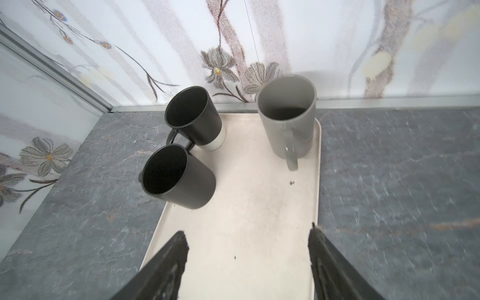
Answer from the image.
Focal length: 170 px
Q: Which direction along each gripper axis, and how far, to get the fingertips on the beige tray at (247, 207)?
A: Right by 0.4cm, down by 13.3cm, forward by 15.1cm.
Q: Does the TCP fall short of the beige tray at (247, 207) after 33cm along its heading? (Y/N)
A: N.
